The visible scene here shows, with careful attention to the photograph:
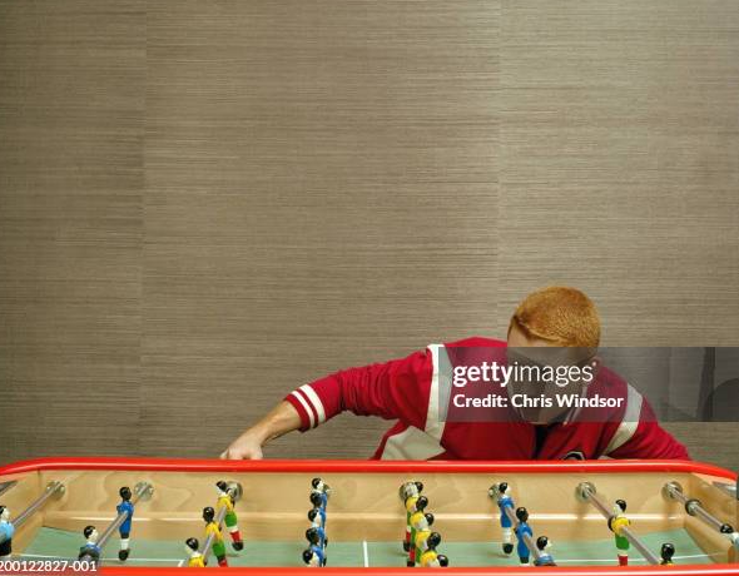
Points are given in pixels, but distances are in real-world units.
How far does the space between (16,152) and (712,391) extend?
9.07 feet

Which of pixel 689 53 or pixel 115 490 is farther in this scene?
pixel 689 53

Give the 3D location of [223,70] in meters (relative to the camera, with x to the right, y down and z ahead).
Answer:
(-0.54, -0.80, 2.88)

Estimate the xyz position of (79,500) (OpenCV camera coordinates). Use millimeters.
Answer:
(-557, 408, 1501)

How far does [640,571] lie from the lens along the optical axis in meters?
1.03

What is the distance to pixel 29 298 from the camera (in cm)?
290

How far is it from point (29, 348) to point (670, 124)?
2.51 m

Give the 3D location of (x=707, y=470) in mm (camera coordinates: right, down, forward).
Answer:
(660, 356, 1526)

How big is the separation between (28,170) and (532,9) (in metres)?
1.96

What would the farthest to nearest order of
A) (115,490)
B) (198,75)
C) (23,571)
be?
(198,75), (115,490), (23,571)

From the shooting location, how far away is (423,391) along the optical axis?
6.57 feet

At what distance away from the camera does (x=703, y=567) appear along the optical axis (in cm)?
104

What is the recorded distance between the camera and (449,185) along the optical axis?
9.45 ft

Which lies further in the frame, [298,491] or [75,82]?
[75,82]

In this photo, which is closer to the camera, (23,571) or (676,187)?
(23,571)

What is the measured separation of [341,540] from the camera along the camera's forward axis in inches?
58.2

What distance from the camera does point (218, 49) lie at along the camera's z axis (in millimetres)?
2873

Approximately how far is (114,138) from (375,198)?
99cm

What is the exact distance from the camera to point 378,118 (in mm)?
2874

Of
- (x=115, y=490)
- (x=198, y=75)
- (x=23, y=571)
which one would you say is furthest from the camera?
(x=198, y=75)

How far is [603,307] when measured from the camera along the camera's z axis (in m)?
2.89

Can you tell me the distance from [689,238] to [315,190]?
140 cm

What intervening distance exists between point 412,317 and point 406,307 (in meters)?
0.04
